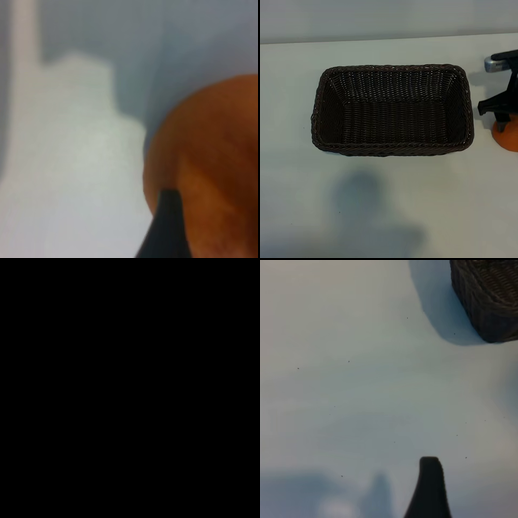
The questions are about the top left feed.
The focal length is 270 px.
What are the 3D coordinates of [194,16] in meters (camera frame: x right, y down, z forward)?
(0.020, -0.034, 0.083)

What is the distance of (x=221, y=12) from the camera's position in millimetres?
83

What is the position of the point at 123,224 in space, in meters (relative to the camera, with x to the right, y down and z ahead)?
(-0.002, 0.037, 0.109)

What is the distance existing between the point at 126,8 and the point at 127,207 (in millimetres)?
70

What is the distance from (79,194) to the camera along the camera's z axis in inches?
4.07

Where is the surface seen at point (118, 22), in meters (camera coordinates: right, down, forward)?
(-0.003, -0.032, 0.083)

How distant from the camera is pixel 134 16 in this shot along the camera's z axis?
83 mm

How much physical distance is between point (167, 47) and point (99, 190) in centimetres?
5.6

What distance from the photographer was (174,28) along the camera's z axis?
84 millimetres

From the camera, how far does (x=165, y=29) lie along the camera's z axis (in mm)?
84

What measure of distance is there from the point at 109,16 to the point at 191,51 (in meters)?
0.028

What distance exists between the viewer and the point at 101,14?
82 mm

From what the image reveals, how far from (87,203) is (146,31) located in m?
0.065

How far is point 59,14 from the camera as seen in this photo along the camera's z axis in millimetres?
83

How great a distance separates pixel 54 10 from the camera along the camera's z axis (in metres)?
0.083

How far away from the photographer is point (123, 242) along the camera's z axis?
11.2cm

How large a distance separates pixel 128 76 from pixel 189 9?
27 millimetres
